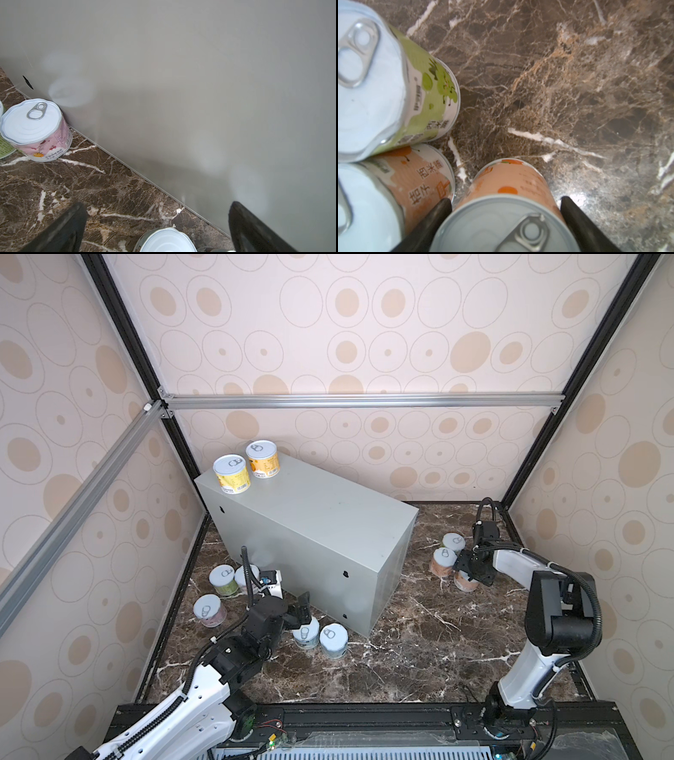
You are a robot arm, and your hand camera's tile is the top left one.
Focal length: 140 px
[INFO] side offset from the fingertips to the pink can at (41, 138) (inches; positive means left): +6
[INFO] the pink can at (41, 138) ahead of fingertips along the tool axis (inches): 5
